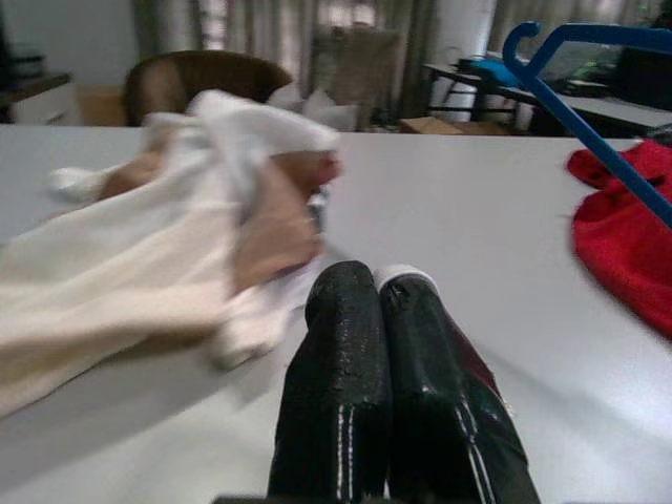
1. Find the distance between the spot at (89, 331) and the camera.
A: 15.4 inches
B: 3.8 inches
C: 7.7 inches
C
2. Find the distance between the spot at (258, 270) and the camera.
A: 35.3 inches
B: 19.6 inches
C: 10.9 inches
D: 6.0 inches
C
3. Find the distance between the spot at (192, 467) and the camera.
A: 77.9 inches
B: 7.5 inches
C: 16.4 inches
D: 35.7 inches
B
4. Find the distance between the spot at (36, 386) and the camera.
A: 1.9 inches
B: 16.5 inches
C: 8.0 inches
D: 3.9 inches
C
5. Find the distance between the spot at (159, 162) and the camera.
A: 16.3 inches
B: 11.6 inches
B
